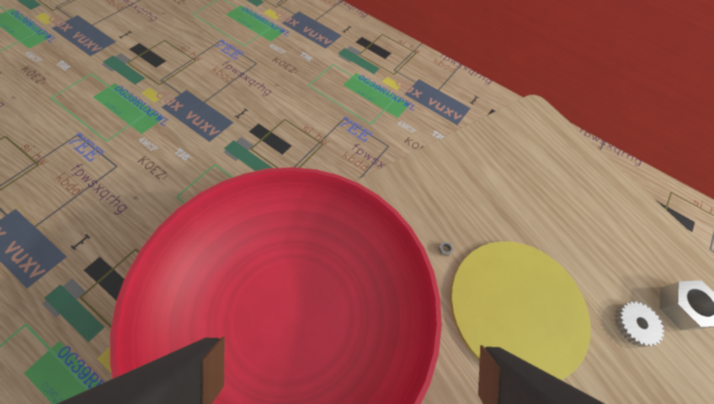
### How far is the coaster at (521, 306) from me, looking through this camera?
26.2 centimetres.

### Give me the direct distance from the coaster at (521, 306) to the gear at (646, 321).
9.2 centimetres.

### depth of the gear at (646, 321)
26.2 centimetres.

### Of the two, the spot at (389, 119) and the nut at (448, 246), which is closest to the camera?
The nut at (448, 246).

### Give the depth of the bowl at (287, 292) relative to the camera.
25.2 centimetres.

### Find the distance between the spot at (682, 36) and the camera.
48.6 centimetres.

